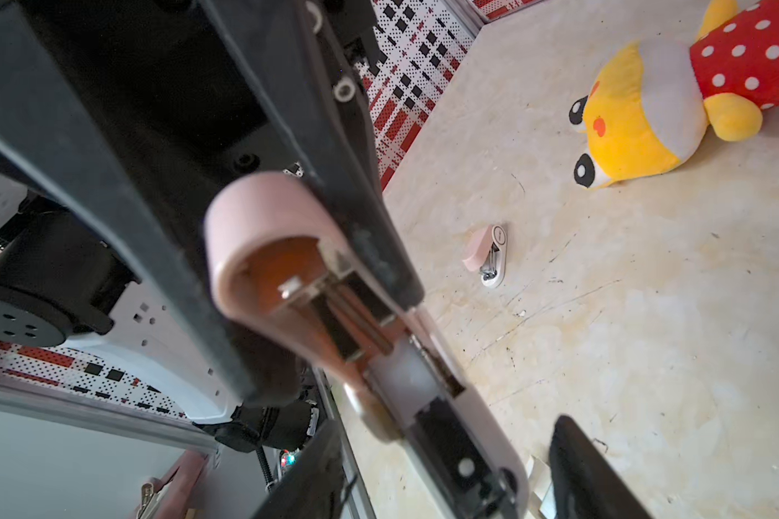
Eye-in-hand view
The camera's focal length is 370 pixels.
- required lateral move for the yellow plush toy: Right.
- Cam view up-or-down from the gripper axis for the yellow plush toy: Up.
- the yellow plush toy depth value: 0.246 metres.
